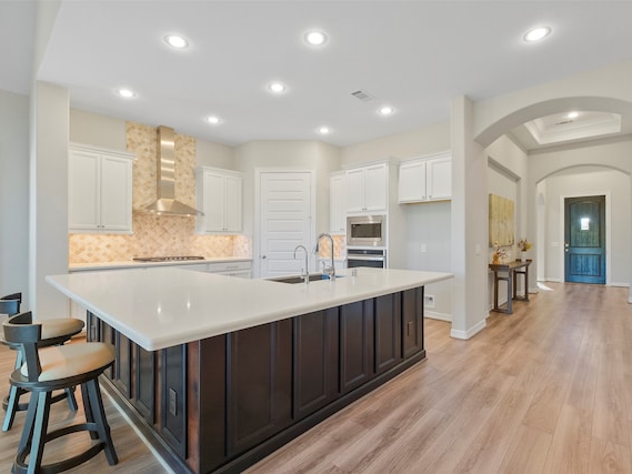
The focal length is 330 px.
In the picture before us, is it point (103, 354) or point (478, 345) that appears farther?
point (478, 345)

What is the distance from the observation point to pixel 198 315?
1.51 m

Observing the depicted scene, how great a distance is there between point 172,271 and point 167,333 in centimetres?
231

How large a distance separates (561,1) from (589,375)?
3129mm

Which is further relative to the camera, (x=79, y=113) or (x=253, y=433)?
(x=79, y=113)

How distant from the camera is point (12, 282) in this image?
4107 millimetres

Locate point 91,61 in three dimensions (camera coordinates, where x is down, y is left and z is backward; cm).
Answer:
(-173, 220, -332)

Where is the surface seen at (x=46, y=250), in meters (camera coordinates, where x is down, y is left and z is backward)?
(0.15, 2.97, -3.74)

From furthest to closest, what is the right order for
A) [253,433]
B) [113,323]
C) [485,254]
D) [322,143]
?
1. [322,143]
2. [485,254]
3. [253,433]
4. [113,323]

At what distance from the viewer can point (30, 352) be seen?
1606 mm

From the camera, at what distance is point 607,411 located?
227cm

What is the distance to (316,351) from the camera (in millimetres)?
2213

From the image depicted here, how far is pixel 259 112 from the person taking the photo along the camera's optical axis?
4629 millimetres

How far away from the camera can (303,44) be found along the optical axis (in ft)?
9.67

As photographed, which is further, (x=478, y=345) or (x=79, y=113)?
(x=79, y=113)

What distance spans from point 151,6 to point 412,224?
166 inches

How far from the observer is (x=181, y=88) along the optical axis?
12.8ft

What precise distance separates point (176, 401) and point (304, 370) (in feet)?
2.51

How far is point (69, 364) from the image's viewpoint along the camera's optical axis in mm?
1748

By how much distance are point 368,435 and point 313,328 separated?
29.6 inches

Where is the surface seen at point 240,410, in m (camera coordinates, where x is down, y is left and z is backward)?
(0.93, 0.40, -1.78)

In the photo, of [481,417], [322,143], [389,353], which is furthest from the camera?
[322,143]

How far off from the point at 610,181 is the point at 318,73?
352 inches
